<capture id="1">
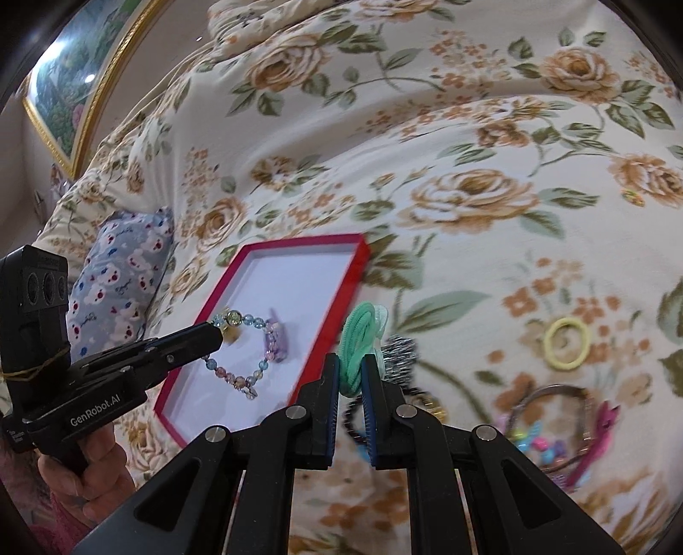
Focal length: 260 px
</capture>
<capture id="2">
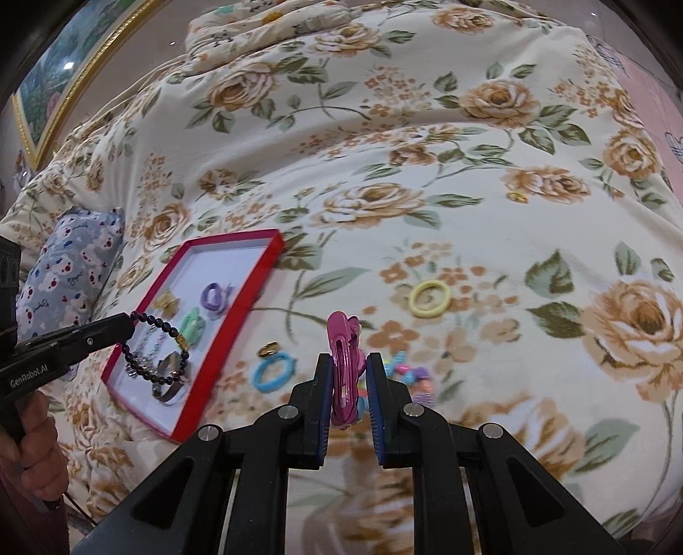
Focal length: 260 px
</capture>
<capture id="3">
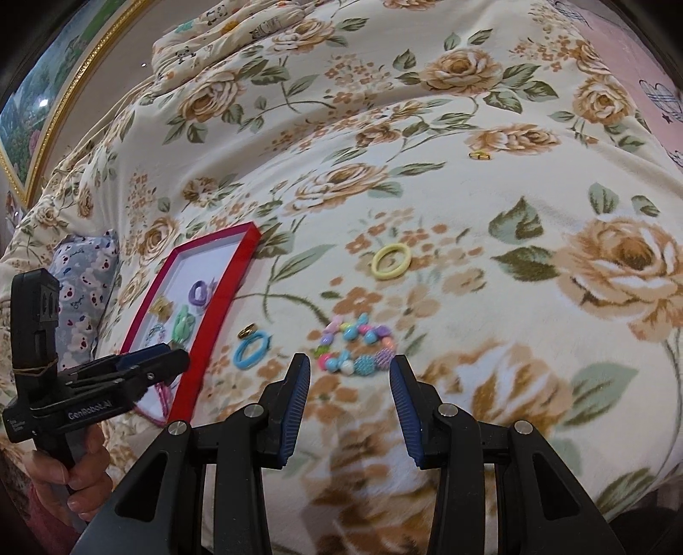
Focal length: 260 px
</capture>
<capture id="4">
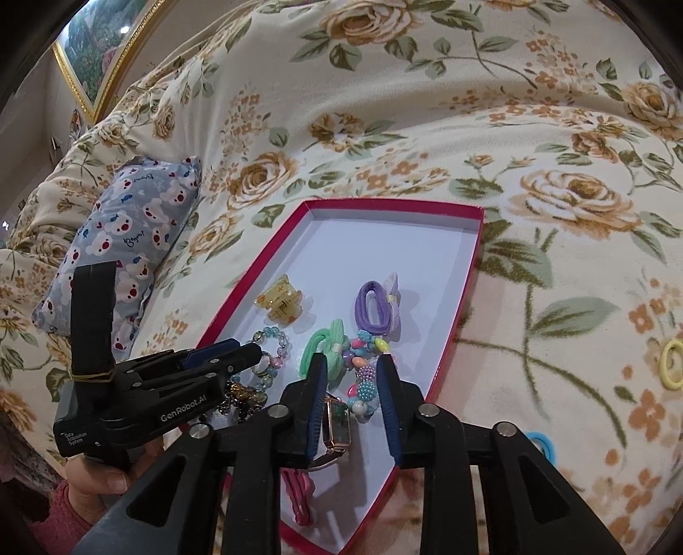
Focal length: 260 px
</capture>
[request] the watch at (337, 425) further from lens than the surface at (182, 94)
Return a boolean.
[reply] False
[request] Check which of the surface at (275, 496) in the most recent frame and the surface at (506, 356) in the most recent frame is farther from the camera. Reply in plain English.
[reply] Farther: the surface at (506, 356) in the most recent frame
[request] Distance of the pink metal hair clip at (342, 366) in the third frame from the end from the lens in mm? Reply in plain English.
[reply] 124 mm.
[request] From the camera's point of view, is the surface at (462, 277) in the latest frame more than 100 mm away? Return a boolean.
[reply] True
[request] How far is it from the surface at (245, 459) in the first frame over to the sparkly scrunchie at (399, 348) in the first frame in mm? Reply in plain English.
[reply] That's roughly 160 mm.
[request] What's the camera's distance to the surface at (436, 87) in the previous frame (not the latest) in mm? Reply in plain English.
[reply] I'd say 409 mm.
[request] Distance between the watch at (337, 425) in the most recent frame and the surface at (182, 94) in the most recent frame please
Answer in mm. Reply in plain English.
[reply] Close to 786 mm.
